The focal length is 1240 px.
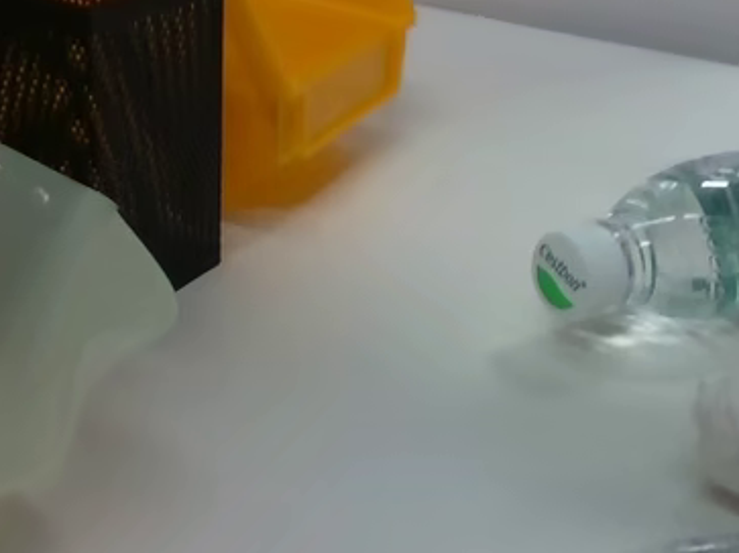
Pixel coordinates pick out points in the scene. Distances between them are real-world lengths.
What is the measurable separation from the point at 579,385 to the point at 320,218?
0.502 feet

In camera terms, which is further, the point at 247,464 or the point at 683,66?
the point at 683,66

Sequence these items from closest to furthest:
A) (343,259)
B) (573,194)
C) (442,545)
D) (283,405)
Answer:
(442,545), (283,405), (343,259), (573,194)

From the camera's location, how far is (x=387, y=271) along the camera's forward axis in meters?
0.48

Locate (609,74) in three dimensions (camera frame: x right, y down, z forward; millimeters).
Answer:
(144, -122, 748)

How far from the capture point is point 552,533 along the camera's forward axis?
13.31 inches

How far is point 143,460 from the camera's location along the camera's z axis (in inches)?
14.07

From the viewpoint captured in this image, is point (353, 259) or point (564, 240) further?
point (353, 259)

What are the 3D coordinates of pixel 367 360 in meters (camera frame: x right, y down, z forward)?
(-0.001, 0.028, 0.417)

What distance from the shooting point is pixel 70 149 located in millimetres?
394

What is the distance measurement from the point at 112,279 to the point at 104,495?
0.194ft

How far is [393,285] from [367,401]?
0.09 metres

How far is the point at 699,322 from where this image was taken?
1.514ft

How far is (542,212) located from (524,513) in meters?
0.22

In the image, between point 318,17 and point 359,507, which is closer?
point 359,507

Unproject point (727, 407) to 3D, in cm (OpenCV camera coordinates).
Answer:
(10.3, 3.8, 34.9)

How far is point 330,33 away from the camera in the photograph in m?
0.59

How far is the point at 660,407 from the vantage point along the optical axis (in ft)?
1.32

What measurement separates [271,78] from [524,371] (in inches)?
5.73

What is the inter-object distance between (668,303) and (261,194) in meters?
0.19

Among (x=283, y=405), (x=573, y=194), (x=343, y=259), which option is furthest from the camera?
(x=573, y=194)

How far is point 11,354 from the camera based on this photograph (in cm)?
37.5

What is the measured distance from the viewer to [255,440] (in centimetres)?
37.0
